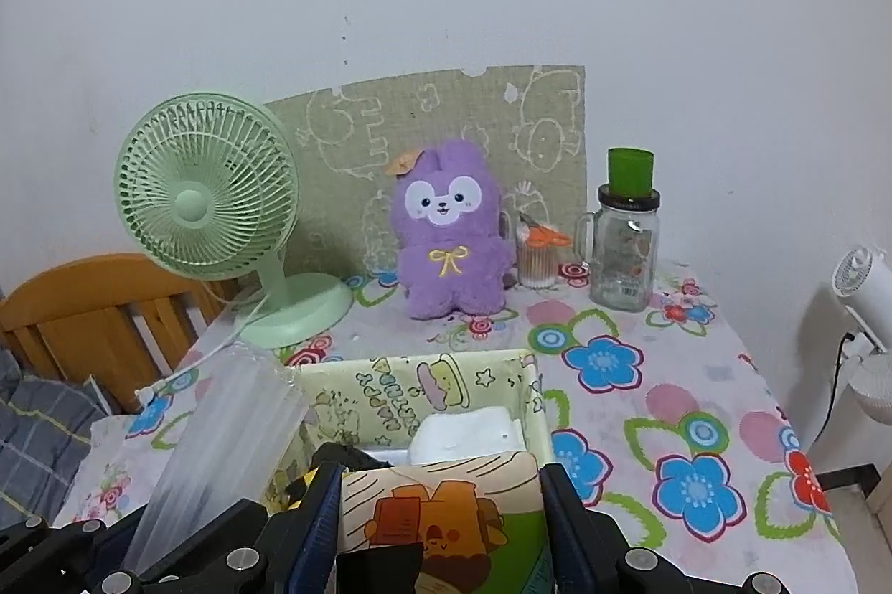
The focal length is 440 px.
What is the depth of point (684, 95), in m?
0.44
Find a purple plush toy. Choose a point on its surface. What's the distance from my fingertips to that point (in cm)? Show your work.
Where the fingertips would meet: pixel (445, 483), depth ≈ 12.9 cm
Purple plush toy: pixel (454, 260), depth ≈ 49.4 cm
Forward = object depth − fingertip depth = 49.4 − 12.9 = 36.5 cm
Right of the fingertips ≈ 1.4 cm
Down from the fingertips ≈ -15.2 cm
Straight-line distance = √(forward² + right² + down²) = √(36.5² + 1.4² + (-15.2)²) = 39.6 cm
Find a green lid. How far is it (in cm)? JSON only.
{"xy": [630, 166], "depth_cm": 40.3}
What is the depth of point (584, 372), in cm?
42.0
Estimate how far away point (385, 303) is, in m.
0.58
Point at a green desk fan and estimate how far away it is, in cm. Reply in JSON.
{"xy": [207, 173], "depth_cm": 35.5}
